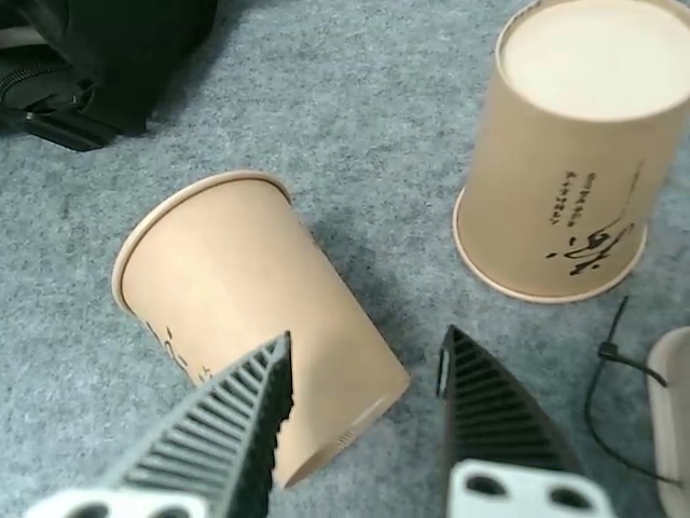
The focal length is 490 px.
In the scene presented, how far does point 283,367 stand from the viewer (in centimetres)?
11.0

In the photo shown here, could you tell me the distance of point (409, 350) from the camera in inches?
7.80

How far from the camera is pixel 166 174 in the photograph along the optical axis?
10.74 inches

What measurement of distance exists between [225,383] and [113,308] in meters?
0.16

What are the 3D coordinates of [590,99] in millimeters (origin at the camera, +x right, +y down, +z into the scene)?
(64, -41, 126)

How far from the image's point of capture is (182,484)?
7.8 cm

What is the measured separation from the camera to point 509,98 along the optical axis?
13.6 centimetres

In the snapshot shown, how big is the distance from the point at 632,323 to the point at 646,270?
0.02m

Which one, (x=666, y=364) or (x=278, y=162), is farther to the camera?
(x=278, y=162)

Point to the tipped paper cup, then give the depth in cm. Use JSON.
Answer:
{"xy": [249, 313], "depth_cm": 14.9}

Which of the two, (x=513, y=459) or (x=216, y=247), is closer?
(x=513, y=459)

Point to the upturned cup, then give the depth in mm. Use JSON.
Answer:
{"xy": [571, 162], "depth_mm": 135}

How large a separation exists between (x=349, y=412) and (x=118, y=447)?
0.12m

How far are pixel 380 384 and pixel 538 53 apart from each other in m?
0.11

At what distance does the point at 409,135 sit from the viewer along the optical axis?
0.25 meters

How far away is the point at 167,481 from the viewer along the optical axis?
3.08 inches

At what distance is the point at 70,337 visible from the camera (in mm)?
234

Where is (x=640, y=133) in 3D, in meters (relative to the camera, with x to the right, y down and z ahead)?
(0.076, -0.032, 0.124)

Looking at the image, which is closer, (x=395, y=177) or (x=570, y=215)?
(x=570, y=215)
